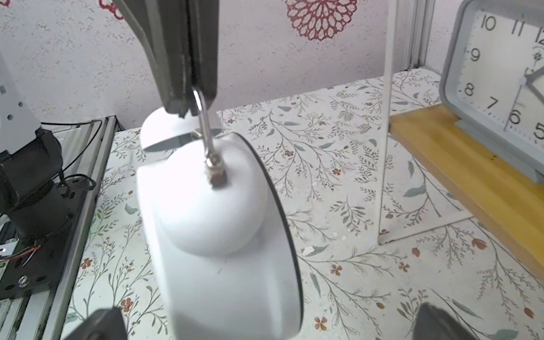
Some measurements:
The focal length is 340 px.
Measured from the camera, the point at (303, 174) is 547 millimetres away.
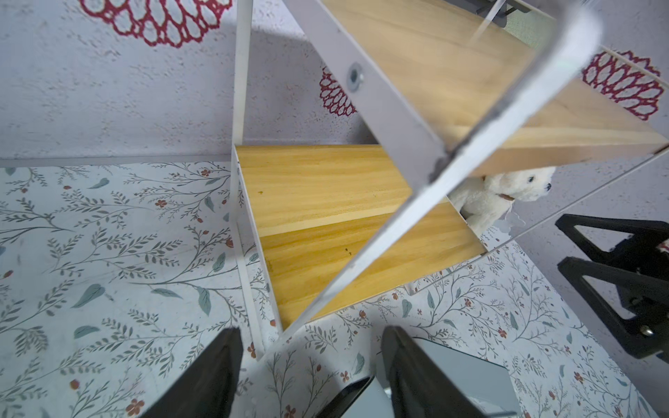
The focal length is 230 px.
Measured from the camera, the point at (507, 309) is 485 millimetres away.
